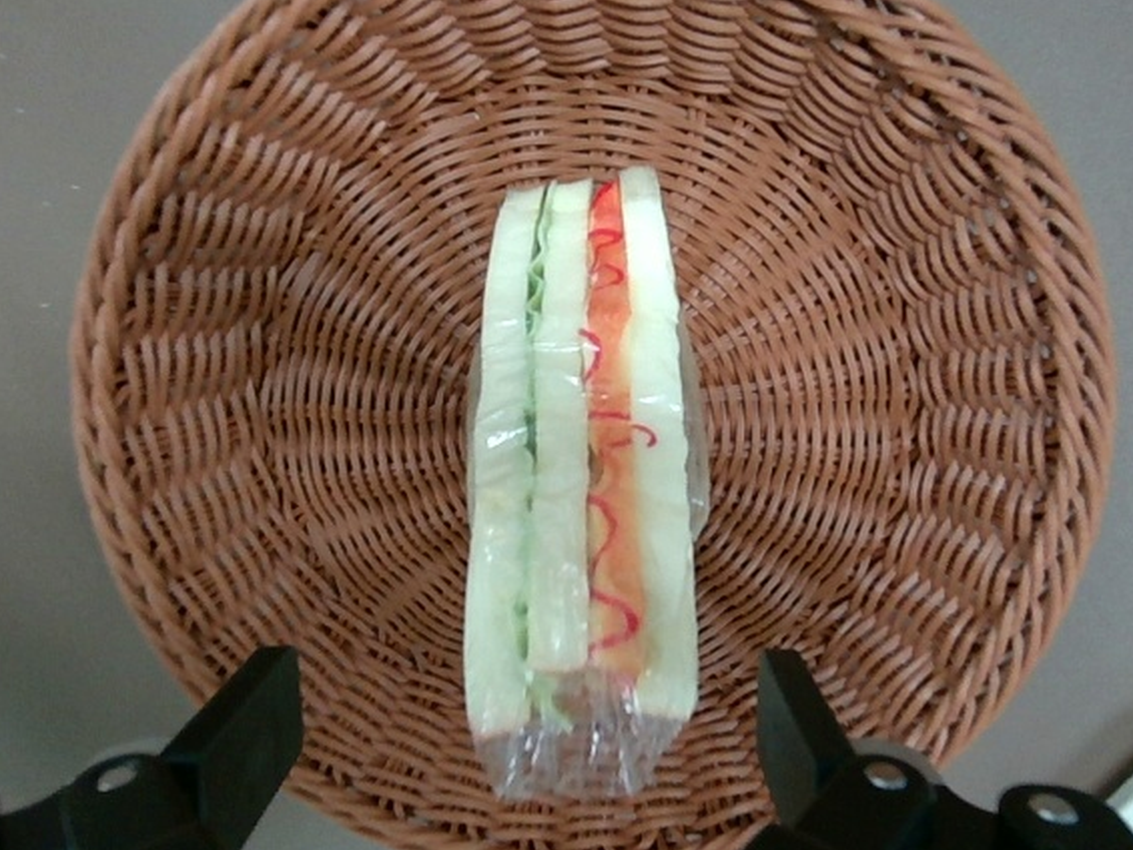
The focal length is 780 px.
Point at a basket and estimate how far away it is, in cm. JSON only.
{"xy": [893, 291], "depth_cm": 24.6}
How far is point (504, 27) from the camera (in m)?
0.219
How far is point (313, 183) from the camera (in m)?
0.242
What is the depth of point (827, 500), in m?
0.259
